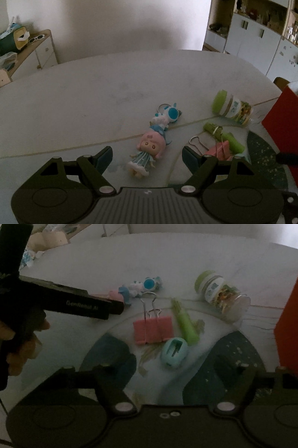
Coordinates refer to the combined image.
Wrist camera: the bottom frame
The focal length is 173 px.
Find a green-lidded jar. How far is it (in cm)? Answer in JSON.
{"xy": [219, 295], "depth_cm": 22.5}
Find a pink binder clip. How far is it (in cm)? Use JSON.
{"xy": [152, 330], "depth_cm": 21.8}
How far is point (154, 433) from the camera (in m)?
0.045
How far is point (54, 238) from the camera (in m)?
0.556
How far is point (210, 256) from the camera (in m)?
0.364
